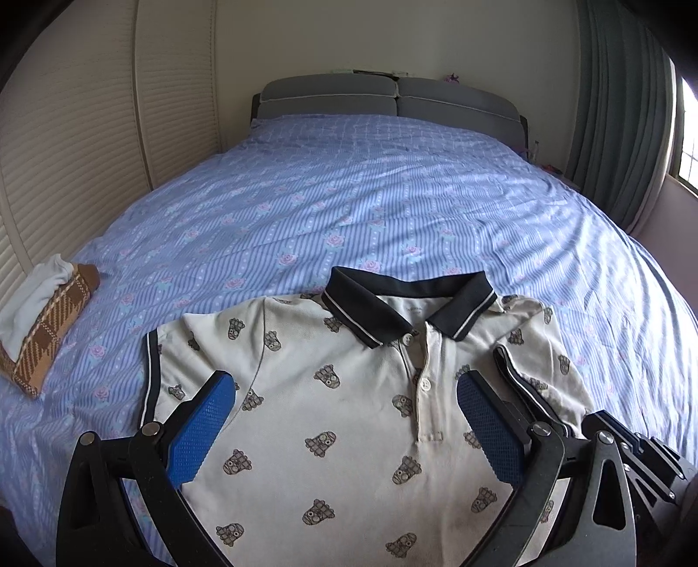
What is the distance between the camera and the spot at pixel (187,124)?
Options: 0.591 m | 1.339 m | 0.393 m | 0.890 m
1.339 m
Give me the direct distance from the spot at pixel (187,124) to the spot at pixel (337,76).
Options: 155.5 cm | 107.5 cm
107.5 cm
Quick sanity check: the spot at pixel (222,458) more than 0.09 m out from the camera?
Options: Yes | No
Yes
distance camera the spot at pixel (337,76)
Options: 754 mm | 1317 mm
1317 mm
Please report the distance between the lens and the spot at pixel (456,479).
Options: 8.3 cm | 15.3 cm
15.3 cm
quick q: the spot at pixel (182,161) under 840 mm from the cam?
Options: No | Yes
No
